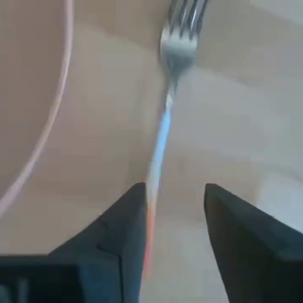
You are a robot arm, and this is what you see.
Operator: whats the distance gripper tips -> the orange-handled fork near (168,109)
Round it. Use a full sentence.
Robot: From the end effector fingertips to the orange-handled fork near (168,109) it is 3 inches.
